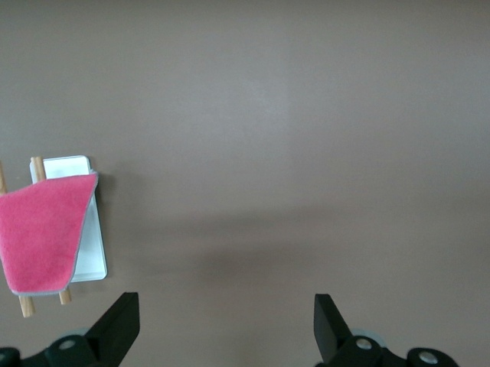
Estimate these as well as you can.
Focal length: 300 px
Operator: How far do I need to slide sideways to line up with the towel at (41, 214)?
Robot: 30.4 cm left, approximately.
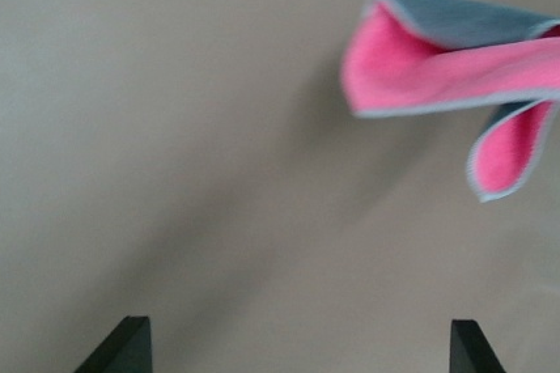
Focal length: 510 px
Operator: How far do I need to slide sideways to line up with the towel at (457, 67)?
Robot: 9.8 cm right, approximately.
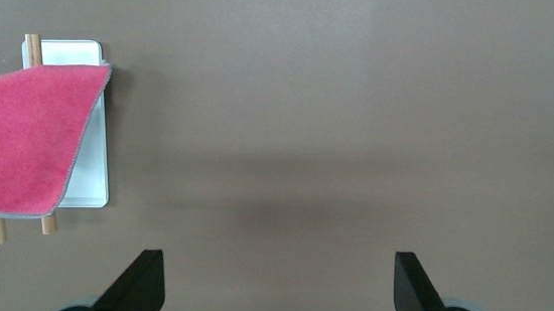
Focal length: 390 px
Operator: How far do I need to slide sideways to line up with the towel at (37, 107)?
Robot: 30.0 cm left, approximately.
